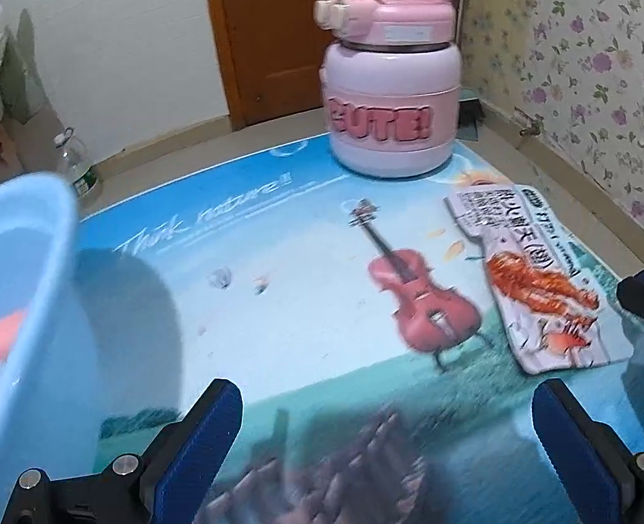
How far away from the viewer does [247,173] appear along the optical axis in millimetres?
328

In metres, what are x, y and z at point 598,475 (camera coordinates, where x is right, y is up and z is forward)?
(0.057, -0.046, 0.056)

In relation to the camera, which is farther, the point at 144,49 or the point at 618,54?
the point at 144,49

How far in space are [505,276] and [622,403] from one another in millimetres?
99

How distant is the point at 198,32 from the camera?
4.195ft

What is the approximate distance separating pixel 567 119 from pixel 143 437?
134.3 cm

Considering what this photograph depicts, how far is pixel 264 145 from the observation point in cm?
149.7

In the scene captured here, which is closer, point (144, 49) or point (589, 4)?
point (589, 4)

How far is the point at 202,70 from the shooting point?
4.585 feet

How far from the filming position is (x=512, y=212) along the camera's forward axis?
23.7 centimetres

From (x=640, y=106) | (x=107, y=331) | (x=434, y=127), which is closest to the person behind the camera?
(x=107, y=331)

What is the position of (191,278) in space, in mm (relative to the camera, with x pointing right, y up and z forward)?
(-86, -10, 243)

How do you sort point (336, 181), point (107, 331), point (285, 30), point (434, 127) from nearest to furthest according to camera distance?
point (107, 331) → point (434, 127) → point (336, 181) → point (285, 30)

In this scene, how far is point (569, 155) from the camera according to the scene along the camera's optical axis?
1060mm

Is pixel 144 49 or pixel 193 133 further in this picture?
pixel 193 133

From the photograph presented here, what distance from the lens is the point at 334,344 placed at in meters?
0.194

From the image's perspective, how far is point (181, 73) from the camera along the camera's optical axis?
1375 millimetres

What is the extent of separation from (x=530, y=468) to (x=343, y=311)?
0.412 ft

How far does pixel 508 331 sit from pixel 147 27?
159.4cm

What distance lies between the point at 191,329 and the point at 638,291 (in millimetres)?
242

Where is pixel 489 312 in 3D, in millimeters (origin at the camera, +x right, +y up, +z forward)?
(90, -27, 194)

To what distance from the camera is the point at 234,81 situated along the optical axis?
4.800 ft

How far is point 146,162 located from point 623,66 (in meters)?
1.794
